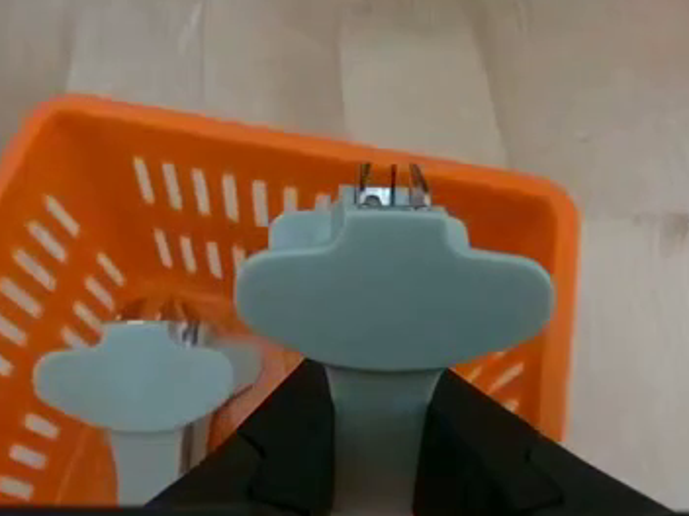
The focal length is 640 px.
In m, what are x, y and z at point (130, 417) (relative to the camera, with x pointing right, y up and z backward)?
(-0.039, -0.029, -0.113)

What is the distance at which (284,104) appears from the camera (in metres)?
0.207

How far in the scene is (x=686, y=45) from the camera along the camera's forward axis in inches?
8.70

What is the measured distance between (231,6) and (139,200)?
11.3 centimetres

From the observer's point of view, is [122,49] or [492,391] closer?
[492,391]

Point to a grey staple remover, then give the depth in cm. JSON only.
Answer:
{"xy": [388, 296], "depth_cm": 7.9}

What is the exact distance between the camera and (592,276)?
179 millimetres

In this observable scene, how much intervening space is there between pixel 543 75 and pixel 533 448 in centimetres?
16.9

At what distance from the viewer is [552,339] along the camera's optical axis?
108mm

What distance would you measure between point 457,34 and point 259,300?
0.172 m

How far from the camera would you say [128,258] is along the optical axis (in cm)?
16.3

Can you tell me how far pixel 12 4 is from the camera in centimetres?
23.0

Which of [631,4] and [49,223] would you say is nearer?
[49,223]

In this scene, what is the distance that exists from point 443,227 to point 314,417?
0.028m

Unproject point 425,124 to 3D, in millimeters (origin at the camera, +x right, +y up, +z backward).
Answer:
(25, 42, -204)

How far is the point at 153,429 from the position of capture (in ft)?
0.372

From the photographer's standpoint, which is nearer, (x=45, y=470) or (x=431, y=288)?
(x=431, y=288)

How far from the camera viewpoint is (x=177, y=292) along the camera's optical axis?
16.9cm
